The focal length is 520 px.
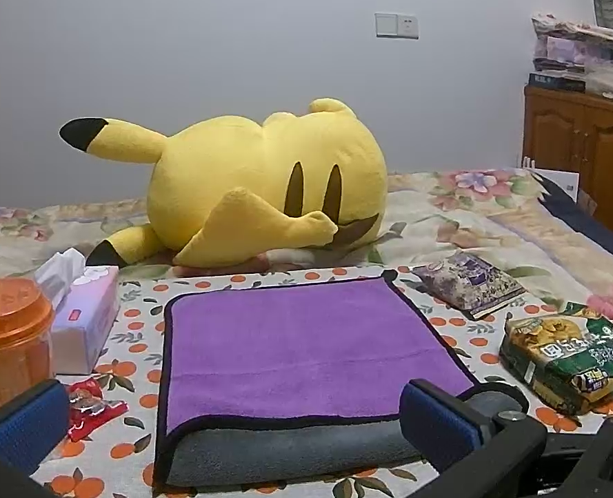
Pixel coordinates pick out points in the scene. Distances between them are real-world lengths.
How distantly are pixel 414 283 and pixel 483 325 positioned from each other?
0.136 metres

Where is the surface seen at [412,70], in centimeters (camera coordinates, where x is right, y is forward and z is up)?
(42.1, 186.6, 68.1)

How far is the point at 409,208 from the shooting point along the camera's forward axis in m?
1.059

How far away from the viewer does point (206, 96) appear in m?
1.751

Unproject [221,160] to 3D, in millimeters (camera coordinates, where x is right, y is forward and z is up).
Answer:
(-124, 749, 132)

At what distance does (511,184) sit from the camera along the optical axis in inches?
46.14

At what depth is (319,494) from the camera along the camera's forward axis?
339 mm

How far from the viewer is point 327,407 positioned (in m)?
0.431

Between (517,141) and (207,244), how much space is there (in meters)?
1.756

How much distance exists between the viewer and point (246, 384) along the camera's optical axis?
0.458 m

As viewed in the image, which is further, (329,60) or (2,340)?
(329,60)

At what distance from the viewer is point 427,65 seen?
1869mm

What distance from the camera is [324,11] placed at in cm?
172.9

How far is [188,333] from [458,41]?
176.2 cm

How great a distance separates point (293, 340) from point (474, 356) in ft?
0.642

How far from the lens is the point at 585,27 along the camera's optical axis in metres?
1.611

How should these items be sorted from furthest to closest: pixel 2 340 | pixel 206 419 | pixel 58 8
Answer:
pixel 58 8 > pixel 206 419 > pixel 2 340

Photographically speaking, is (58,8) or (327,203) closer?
(327,203)

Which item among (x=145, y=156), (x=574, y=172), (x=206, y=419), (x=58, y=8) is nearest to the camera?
(x=206, y=419)

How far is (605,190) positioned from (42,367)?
5.856 feet

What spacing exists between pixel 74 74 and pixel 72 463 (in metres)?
1.622

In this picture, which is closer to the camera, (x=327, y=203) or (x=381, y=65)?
(x=327, y=203)

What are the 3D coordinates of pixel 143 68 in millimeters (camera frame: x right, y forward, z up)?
(-560, 1666, 642)
